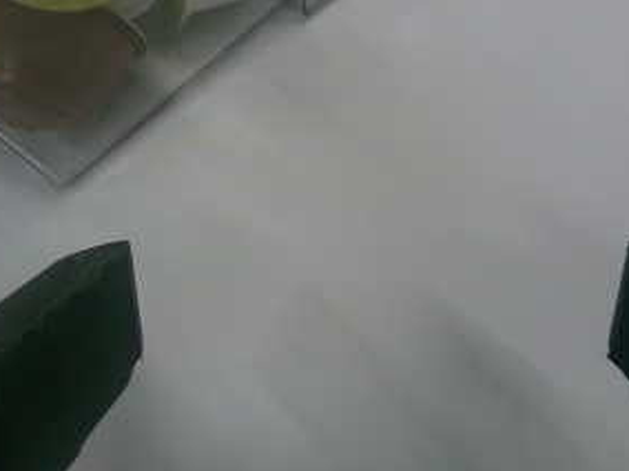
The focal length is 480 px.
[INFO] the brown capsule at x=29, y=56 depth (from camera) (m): 0.119
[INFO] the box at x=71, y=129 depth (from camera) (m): 0.143
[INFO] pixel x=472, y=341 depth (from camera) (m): 0.127
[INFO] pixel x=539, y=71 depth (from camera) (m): 0.164
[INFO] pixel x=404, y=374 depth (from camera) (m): 0.124
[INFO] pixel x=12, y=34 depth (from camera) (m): 0.114
